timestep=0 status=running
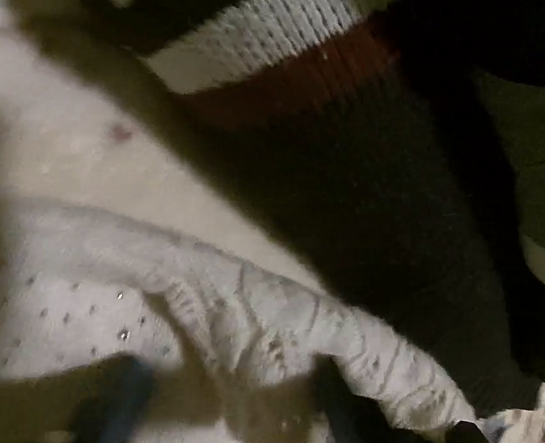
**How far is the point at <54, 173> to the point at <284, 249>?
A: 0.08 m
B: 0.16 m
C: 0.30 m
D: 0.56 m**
A

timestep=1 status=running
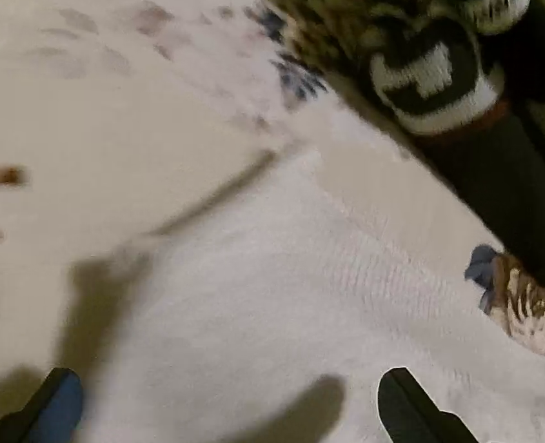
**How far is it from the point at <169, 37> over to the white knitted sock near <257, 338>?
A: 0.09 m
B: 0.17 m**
B

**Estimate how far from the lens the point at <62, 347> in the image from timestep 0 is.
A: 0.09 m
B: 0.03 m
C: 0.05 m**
A

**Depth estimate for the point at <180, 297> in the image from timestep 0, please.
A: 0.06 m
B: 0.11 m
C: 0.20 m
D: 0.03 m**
B

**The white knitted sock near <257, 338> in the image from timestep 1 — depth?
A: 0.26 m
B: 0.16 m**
B

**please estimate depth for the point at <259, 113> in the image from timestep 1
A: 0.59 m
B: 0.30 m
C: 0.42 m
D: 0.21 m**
D

